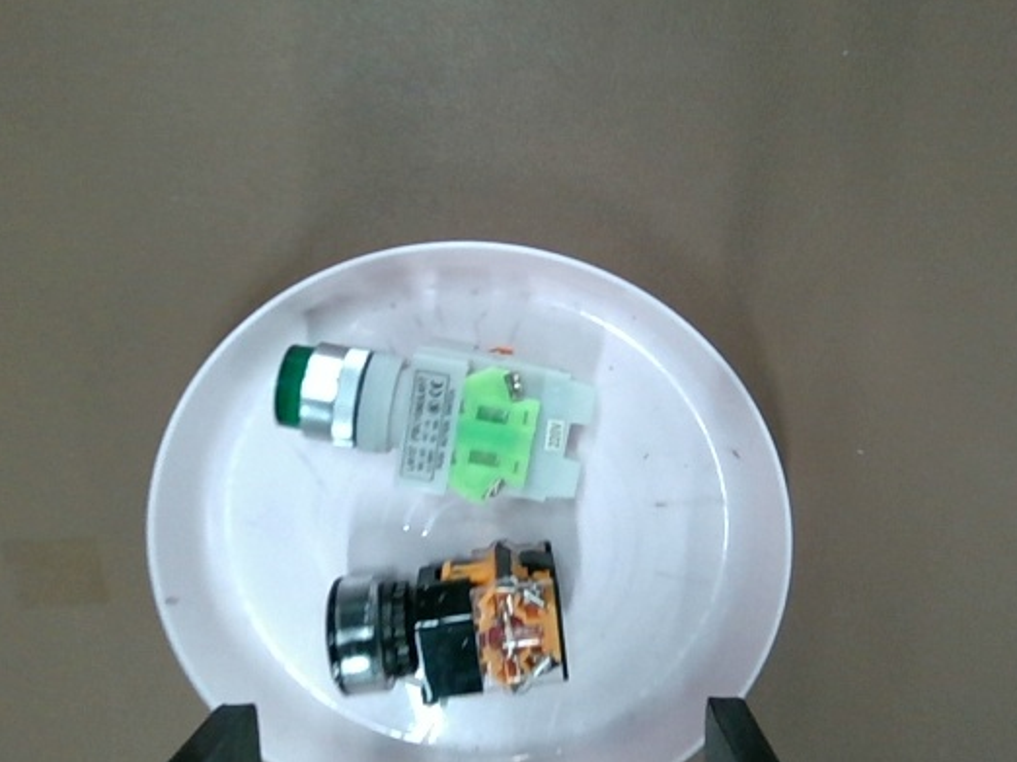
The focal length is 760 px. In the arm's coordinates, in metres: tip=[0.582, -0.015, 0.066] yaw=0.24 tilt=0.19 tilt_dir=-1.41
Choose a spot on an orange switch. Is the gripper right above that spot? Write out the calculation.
Orange switch: at (452, 630)
Spot straight below the gripper: (499, 606)
Offset right in the picture ≈ -0.013 m
Offset up in the picture ≈ -0.007 m
Picture right, in the arm's axes = (cos(yaw), sin(yaw)) = (cos(0.24), sin(0.24)) = (0.971, 0.238)
Picture up, in the arm's axes = (-sin(yaw), cos(yaw)) = (-0.238, 0.971)
Move = offset right × picture right + offset up × picture up = -0.013 × (0.971, 0.238) + (-0.007) × (-0.238, 0.971) = (-0.011, -0.010) m
Goal = tip + move = (0.582, -0.015) + (-0.011, -0.010) = (0.571, -0.025) m
Distance to move = √((-0.011)² + (-0.010)²) = 0.015 m
Lined up (within 0.02 m)? 0.015 < 0.02, so yes
